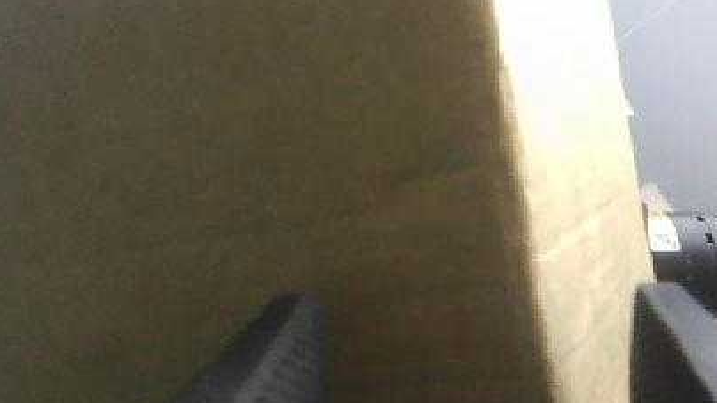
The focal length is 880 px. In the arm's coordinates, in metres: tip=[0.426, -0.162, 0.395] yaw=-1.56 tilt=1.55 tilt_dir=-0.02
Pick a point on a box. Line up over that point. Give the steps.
Box: pixel (339, 93)
Spot straight below the gripper: (480, 350)
Gap right in the picture ≈ -0.038 m
Gap up in the picture ≈ 0.010 m
Picture right, in the arm's axes = (cos(yaw), sin(yaw)) = (cos(-1.56), sin(-1.56)) = (0.011, -1.000)
Picture up, in the arm's axes = (-sin(yaw), cos(yaw)) = (1.000, 0.011)
Move = gap right · picture right + gap up · picture up = -0.038 · (0.011, -1.000) + 0.010 · (1.000, 0.011) = (0.010, 0.038) m
Goal = tip + move = (0.426, -0.162) + (0.010, 0.038) = (0.436, -0.124) m
Length of the move = √(0.010² + 0.038²) = 0.039 m
Lined up before moving (within 0.02 m)? 0.039 ≥ 0.02, so no
